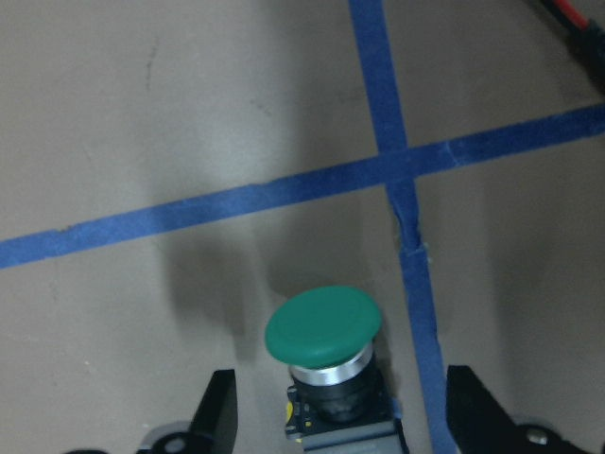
What's the range from the camera to pixel (69, 78)?
A) 34 millimeters
B) 70 millimeters
C) 141 millimeters
D) 287 millimeters
C)
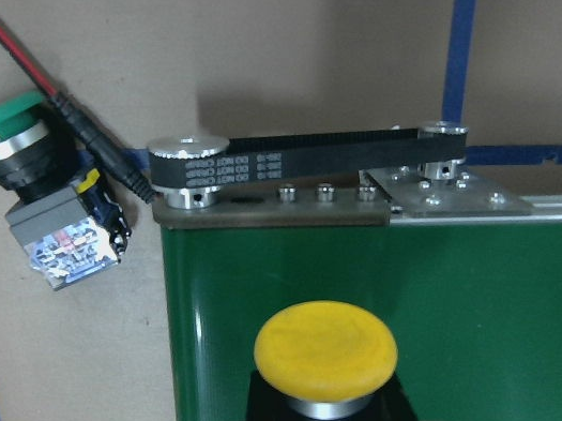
What's the range from the camera to pixel (457, 328)?
A) 104 millimeters
B) 190 millimeters
C) 347 millimeters
B)
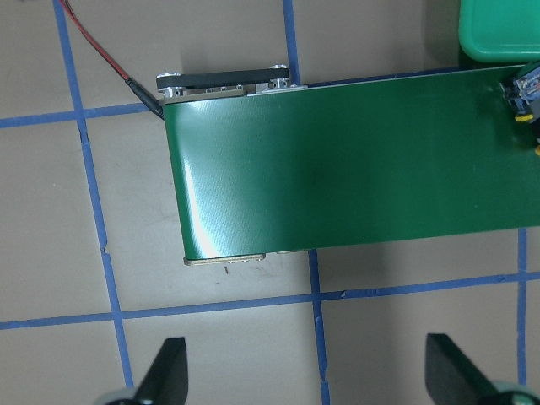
What's the range from the camera to pixel (280, 98)?
A) 732 millimeters
B) 353 millimeters
B)
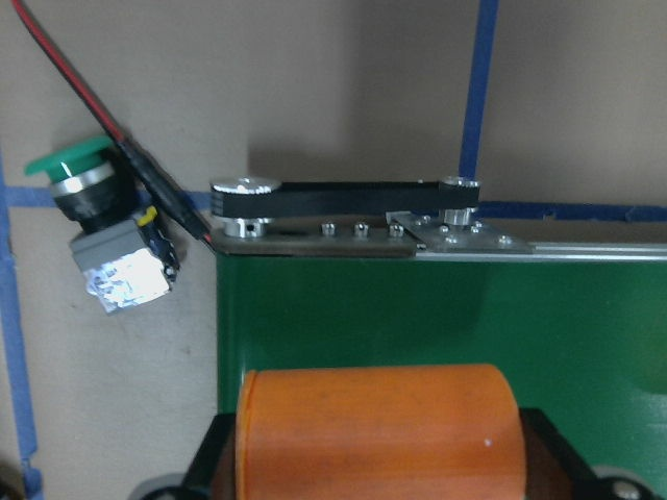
What's the range from the camera to pixel (150, 116)?
A) 383 millimeters
B) 213 millimeters
B)
